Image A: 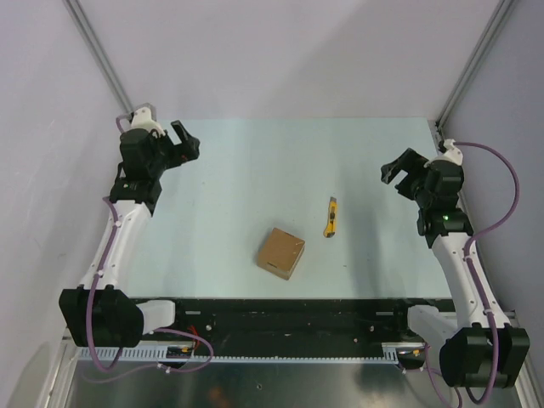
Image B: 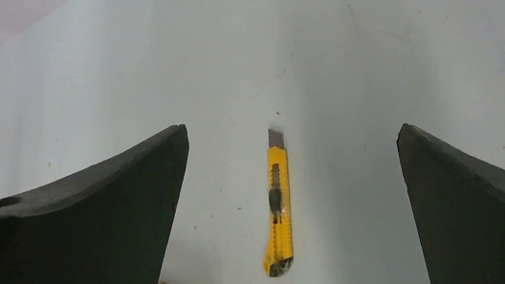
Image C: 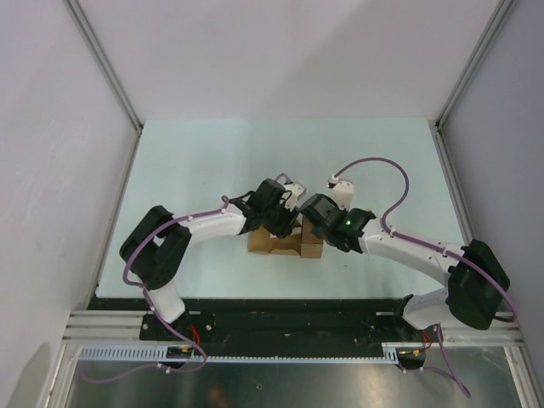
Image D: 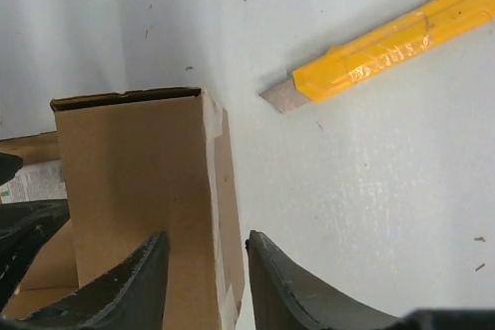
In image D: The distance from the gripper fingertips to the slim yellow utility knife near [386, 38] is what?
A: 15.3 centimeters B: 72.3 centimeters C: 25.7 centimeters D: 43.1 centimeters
A
